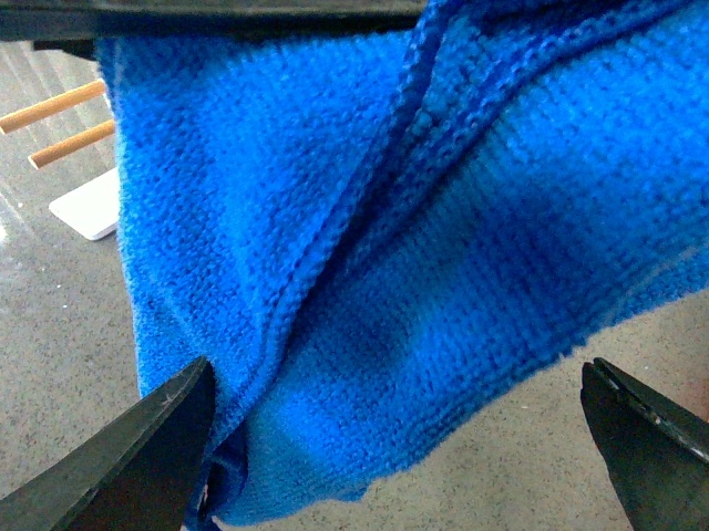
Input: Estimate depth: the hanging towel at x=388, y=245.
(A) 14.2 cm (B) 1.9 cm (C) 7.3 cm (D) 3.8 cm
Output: (C)
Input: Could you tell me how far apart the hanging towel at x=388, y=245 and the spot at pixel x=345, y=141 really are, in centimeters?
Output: 1.8 cm
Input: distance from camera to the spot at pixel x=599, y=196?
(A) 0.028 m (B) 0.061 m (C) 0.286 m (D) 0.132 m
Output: (B)
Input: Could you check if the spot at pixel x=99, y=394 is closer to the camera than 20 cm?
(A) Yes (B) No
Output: (B)
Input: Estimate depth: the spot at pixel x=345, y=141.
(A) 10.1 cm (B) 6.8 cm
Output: (B)
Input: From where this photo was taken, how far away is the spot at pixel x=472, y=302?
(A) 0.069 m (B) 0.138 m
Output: (A)
